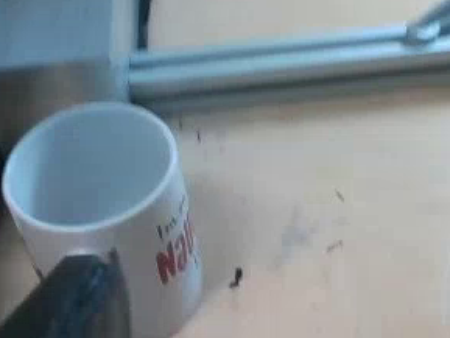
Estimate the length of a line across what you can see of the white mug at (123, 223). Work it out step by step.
Physical span: about 7.8 cm
Opposite edges: (26, 248), (191, 206)
Span in the image = sqrt((191 - 26)^2 + (248 - 206)^2) = 170 px
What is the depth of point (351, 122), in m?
0.586
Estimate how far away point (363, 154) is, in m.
0.565
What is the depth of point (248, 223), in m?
0.533
